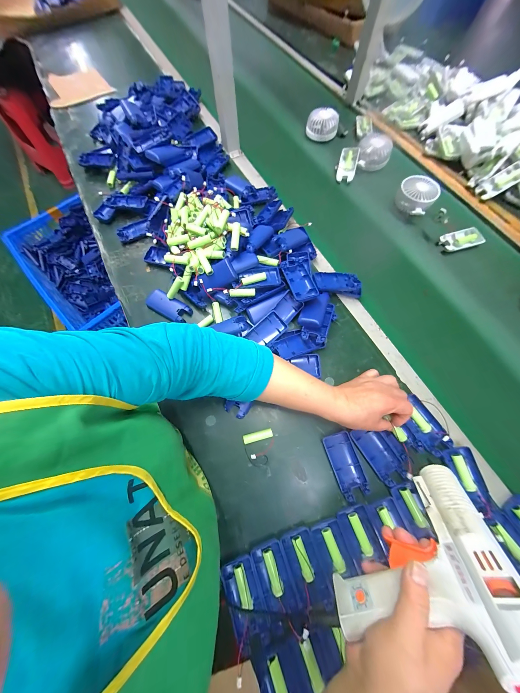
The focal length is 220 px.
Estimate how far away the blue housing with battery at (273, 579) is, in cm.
31.0
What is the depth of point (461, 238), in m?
0.507
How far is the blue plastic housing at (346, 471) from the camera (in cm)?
35.7
